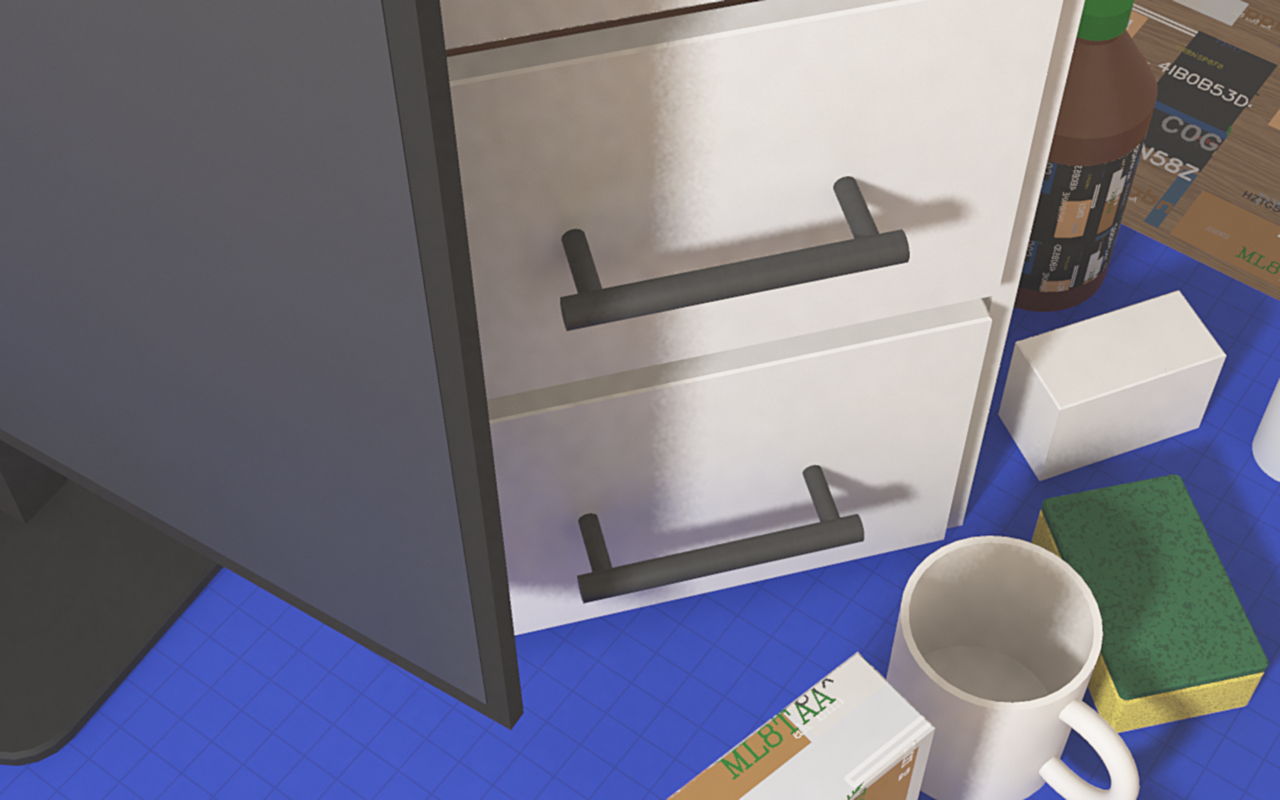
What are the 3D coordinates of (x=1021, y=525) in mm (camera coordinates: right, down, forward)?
(167, 55, 837)

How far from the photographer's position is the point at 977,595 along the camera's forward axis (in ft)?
2.509

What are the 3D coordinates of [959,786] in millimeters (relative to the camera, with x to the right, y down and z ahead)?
(124, 150, 744)

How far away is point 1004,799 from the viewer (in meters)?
0.752

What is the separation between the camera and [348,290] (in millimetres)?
502

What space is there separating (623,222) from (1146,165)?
1.469m

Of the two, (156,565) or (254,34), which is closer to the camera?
(254,34)

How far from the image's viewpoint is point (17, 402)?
2.289 feet

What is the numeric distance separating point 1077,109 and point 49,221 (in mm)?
440

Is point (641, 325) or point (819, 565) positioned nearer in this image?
point (641, 325)

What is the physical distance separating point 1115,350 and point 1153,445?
0.061m

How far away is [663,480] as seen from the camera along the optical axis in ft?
2.395

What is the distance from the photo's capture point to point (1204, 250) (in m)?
1.897

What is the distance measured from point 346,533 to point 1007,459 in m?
0.355

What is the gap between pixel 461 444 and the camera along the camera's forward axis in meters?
0.530

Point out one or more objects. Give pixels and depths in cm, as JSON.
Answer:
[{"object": "box", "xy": [1109, 384], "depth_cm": 81.5}]

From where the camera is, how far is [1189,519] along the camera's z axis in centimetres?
79.7

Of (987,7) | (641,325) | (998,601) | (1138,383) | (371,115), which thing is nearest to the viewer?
(371,115)
